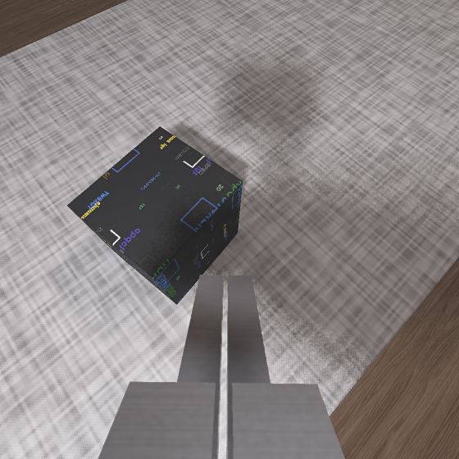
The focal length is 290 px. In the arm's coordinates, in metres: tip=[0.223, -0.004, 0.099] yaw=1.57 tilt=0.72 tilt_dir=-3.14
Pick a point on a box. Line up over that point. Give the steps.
Box: pixel (164, 211)
Going straight down, the gripper lands at: (225, 326)
Error right in the picture ≈ -0.044 m
Error up in the picture ≈ 0.066 m
Picture right, in the arm's axes = (cos(yaw), sin(yaw)) = (cos(1.57), sin(1.57)) = (0.001, 1.000)
Picture up, in the arm's axes = (-sin(yaw), cos(yaw)) = (-1.000, 0.001)
Move = error right × picture right + error up × picture up = -0.044 × (0.001, 1.000) + 0.066 × (-1.000, 0.001) = (-0.066, -0.044) m
Target = tip + move = (0.223, -0.004) + (-0.066, -0.044) = (0.157, -0.048) m
Length of the move = √((-0.066)² + (-0.044)²) = 0.079 m
Already lined up (within 0.02 m)? 0.079 ≥ 0.02, so no
